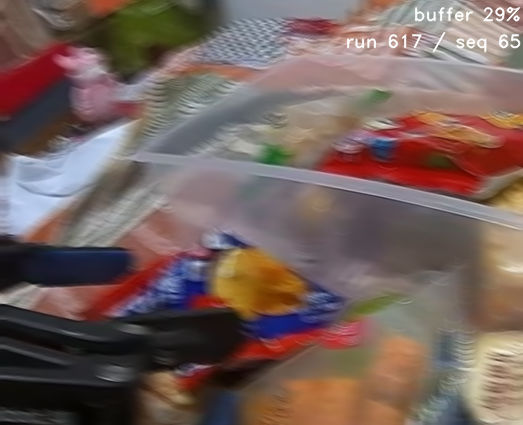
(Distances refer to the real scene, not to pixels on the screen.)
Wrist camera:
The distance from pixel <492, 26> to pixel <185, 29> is 137.3 cm.
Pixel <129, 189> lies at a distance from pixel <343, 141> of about 21.7 cm.
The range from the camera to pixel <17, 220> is 68.2 cm.
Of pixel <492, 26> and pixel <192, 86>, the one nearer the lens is pixel <192, 86>.
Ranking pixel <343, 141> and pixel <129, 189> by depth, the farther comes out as pixel <129, 189>.
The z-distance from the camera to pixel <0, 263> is 16.0 cm.
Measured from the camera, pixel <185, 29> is 165.4 cm away.
